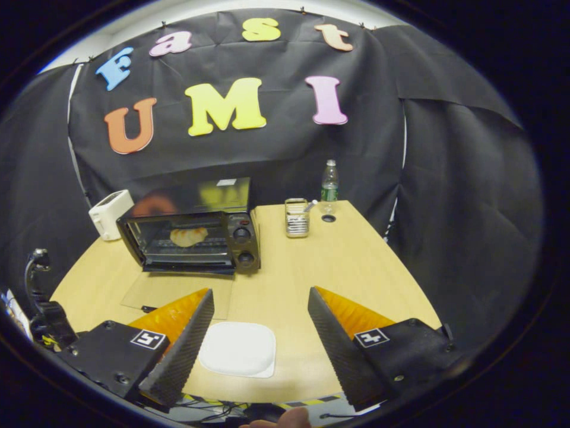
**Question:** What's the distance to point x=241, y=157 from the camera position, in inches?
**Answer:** About 31.1 in from the camera.

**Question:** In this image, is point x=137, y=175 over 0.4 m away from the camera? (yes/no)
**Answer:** yes

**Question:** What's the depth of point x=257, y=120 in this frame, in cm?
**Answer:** About 73.9 cm from the camera.

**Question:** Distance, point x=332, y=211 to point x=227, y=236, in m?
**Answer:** About 0.454 m, straight-line.

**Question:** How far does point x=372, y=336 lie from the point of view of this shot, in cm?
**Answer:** I'd say 6.5 cm.

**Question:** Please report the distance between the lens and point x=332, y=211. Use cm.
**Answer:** It's about 71.1 cm away.

